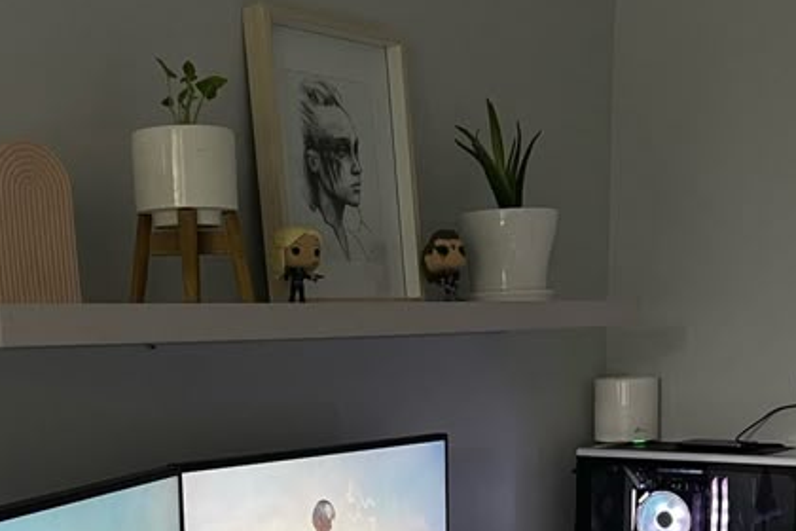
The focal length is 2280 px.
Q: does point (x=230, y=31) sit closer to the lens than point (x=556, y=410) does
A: yes
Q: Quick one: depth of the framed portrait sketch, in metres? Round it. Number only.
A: 2.4
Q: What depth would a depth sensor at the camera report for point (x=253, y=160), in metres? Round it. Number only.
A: 2.4
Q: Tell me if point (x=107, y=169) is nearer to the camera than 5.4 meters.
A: yes
